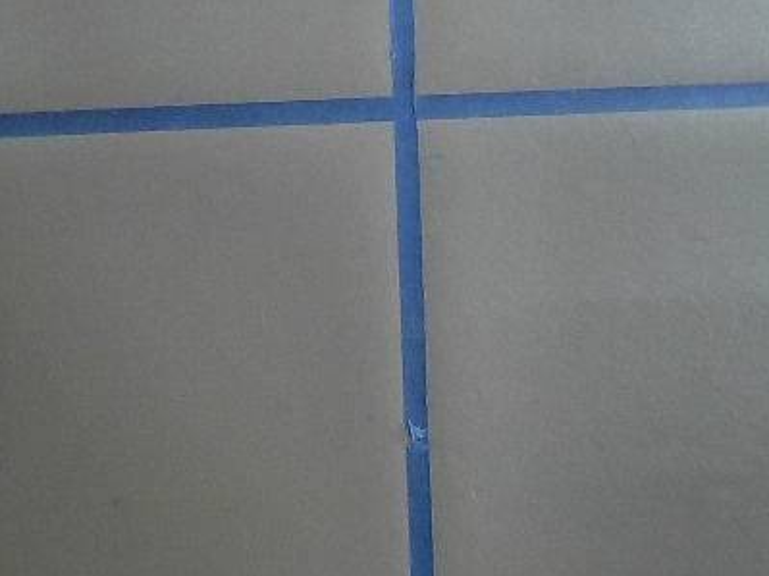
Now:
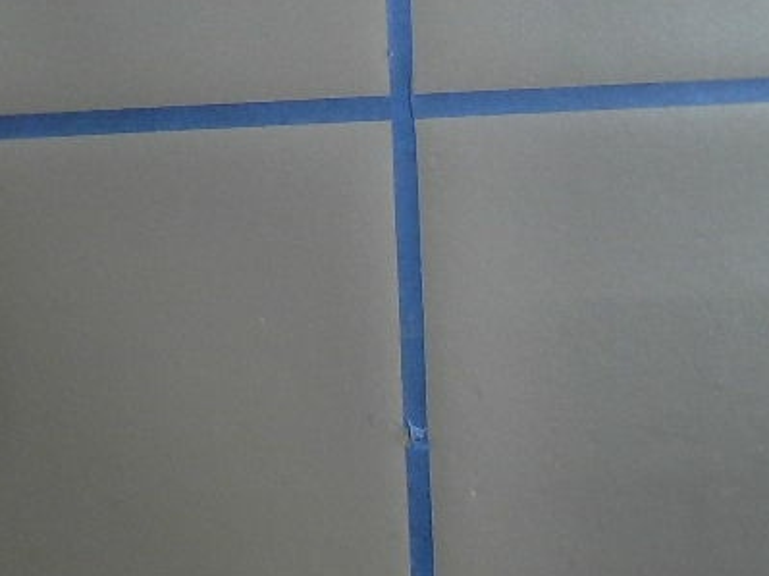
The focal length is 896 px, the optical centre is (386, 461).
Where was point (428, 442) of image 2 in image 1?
[429, 442]
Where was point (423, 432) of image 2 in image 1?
[423, 432]
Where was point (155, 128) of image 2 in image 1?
[157, 127]
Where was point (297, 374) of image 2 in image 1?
[298, 374]
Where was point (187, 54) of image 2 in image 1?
[190, 54]
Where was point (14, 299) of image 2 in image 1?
[15, 297]
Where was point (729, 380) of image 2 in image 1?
[728, 382]
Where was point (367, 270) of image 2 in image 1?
[368, 271]
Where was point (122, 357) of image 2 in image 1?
[123, 356]
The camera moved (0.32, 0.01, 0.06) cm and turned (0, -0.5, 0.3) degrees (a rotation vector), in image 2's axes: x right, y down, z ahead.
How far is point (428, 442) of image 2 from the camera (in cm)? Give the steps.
In image 1: (429, 442)
Lens distortion: small
Without the rotation = (429, 442) rotated by (0, 0.5, -0.3) degrees = (437, 442)
Shift in x = 437 - 428 = 9 px, too small to triangulate
Depth by eye: about 37.5 cm
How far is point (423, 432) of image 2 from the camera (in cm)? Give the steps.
In image 1: (423, 432)
Lens distortion: small
Without the rotation = (423, 432) rotated by (0, 0.5, -0.3) degrees = (431, 432)
Shift in x = 431 - 423 = 8 px, too small to triangulate
Depth by eye: about 37.4 cm
